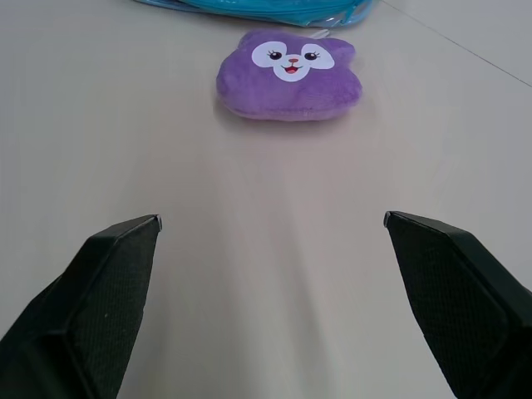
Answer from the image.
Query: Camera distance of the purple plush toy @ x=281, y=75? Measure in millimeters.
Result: 224 millimeters
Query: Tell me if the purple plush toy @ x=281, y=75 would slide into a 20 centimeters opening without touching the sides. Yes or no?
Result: Yes
